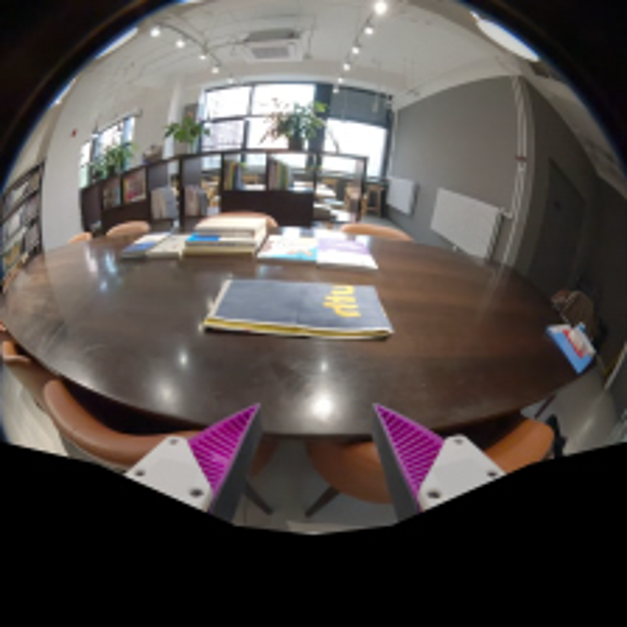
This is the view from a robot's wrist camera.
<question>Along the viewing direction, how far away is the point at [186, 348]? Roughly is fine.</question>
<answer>39 cm</answer>
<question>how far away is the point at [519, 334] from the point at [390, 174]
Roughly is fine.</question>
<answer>597 cm</answer>
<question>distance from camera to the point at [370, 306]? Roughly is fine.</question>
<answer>54 cm</answer>
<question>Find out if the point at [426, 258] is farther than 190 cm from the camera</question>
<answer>No</answer>
